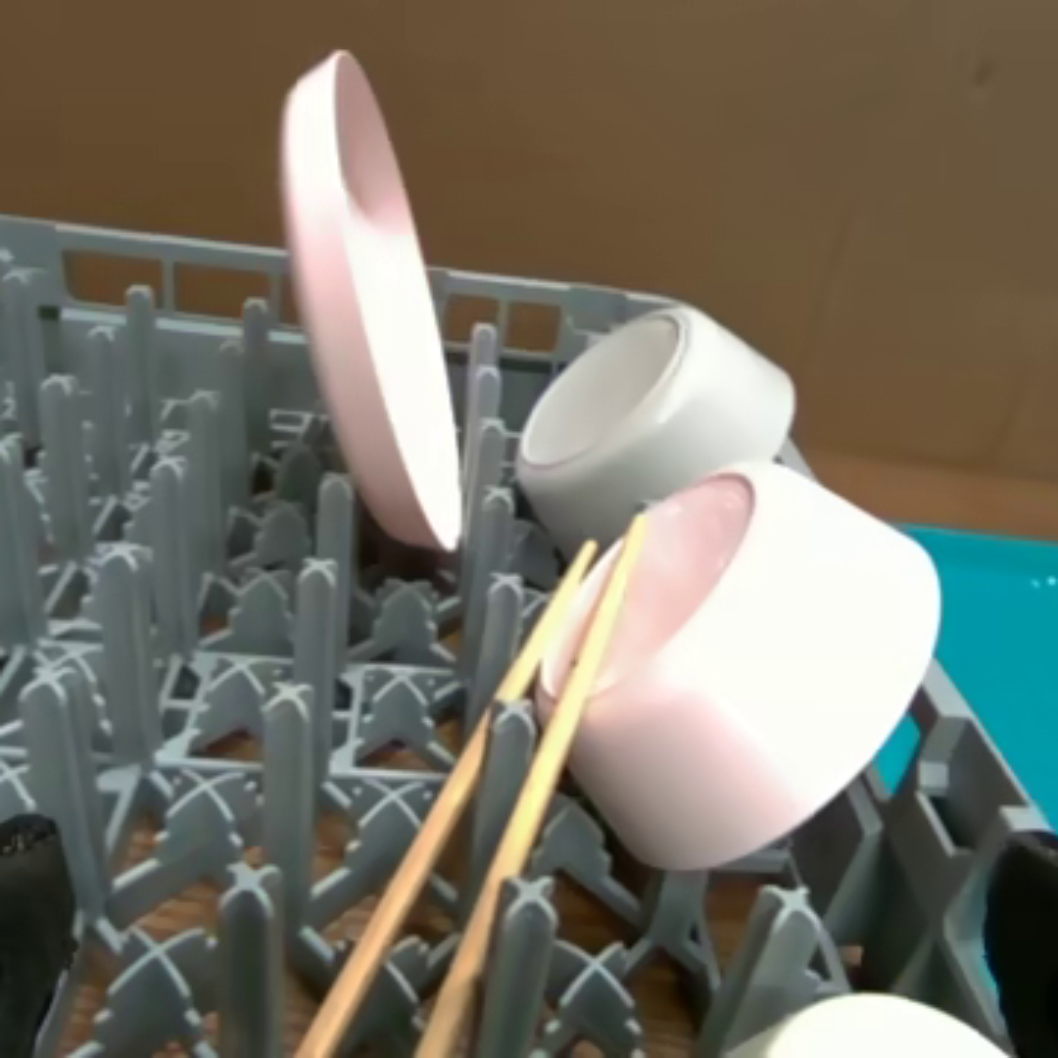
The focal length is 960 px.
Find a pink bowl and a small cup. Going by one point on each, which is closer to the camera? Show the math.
Pink bowl: at (404, 459), depth ~ 29.8 cm
Small cup: at (777, 627), depth ~ 22.0 cm
Compare the depths: 22.0 < 29.8
Closer to the camera: small cup
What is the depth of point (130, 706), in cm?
28.1
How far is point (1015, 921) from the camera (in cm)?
9.1
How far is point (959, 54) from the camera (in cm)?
50.4
